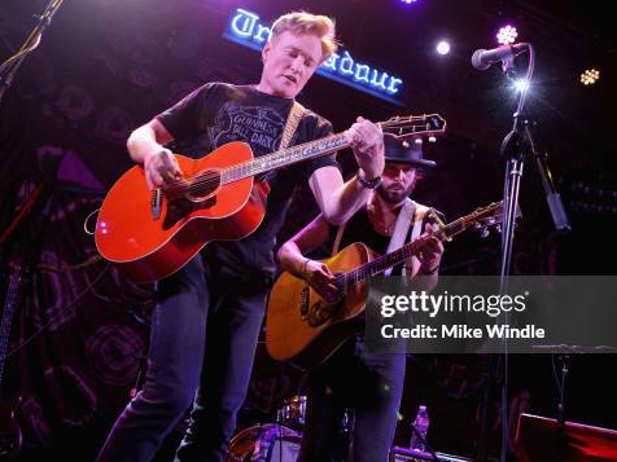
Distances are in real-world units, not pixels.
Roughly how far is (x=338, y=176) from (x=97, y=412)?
13.6ft

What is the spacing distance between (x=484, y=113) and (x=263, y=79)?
247 inches

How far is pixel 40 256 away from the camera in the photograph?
561cm

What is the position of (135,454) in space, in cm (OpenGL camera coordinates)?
(-64, -83, -202)

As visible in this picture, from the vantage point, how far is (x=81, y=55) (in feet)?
20.7

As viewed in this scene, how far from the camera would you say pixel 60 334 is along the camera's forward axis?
5511mm

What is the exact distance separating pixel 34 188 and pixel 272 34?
386 centimetres

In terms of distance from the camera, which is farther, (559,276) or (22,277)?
(559,276)

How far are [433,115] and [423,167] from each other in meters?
1.22

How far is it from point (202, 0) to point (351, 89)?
7.39ft

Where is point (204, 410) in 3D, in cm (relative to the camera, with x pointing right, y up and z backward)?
(-44, -76, -232)

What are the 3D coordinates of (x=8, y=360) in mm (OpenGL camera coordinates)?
(-2921, -1261, -5272)

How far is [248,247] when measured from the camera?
251cm

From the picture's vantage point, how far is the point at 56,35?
6.25m

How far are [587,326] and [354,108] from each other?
4730 mm

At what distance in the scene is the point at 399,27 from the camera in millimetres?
7798

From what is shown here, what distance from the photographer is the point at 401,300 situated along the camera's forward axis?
11.7 ft

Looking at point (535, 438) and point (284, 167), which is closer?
point (284, 167)

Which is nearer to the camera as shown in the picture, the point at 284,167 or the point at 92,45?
the point at 284,167

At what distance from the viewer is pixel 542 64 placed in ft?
26.8

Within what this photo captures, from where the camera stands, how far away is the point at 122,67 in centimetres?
644

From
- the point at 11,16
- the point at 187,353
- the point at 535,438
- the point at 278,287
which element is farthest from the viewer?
the point at 11,16

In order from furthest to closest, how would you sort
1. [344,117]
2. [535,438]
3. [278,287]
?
[344,117], [278,287], [535,438]
